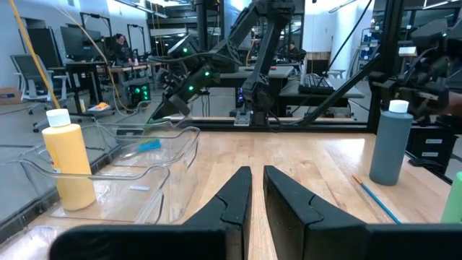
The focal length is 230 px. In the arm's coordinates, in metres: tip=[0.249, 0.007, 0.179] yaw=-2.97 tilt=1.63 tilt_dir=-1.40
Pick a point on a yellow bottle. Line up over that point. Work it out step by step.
Yellow bottle: pixel (63, 137)
Where the gripper would land: below the picture
Gap right in the picture ≈ -0.275 m
Gap up in the picture ≈ 0.240 m
Picture right, in the arm's axes = (cos(yaw), sin(yaw)) = (cos(-2.97), sin(-2.97)) = (-0.985, -0.171)
Picture up, in the arm's axes = (-sin(yaw), cos(yaw)) = (0.171, -0.985)
Move = gap right × picture right + gap up × picture up = -0.275 × (-0.985, -0.171) + 0.240 × (0.171, -0.985) = (0.312, -0.189) m
Target = tip + move = (0.249, 0.007) + (0.312, -0.189) = (0.561, -0.182) m
Length of the move = √(0.312² + (-0.189)²) = 0.365 m
Lined up before the move (within 0.02 m)? 0.365 ≥ 0.02, so no
